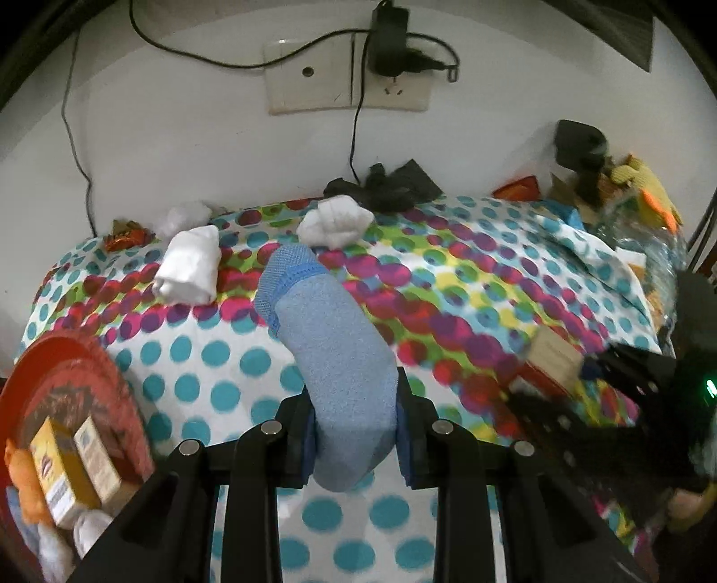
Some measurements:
Query: Quick one: depth of the spot at pixel <166, 390>? Give it in inches.
Result: 6.7 in
Query: the spot at pixel <131, 282> vs the spot at pixel <380, 398>, which is further away
Result: the spot at pixel <131, 282>
Query: Let me check the distance from the spot at pixel <490, 400> to the spot at pixel <380, 398>. Give it in inches.
Result: 5.0 in
Query: Range to the spot at pixel <490, 400>? Give it in inches.
Result: 7.0 in
Query: depth check: the spot at pixel <362, 527> beyond the spot at pixel <374, 67>?
Result: no
Query: Using depth, how far is the spot at pixel <362, 527> from the spot at pixel <374, 67>? Give it in inches.
Result: 13.3 in
Query: In this picture, how far from the camera is the spot at pixel <285, 124>? Give it in inches.
Result: 9.4 in
Query: Now find how far the spot at pixel <166, 390> is from the spot at pixel <285, 124>. Give it in inches.
Result: 10.8 in
